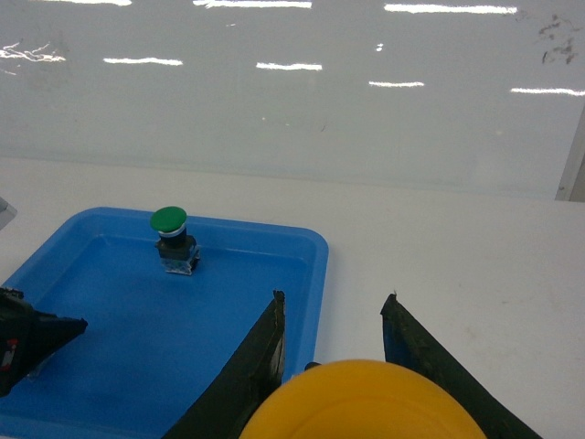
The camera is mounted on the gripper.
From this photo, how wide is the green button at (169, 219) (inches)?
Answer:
1.4 in
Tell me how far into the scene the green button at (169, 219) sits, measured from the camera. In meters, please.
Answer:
0.377 m
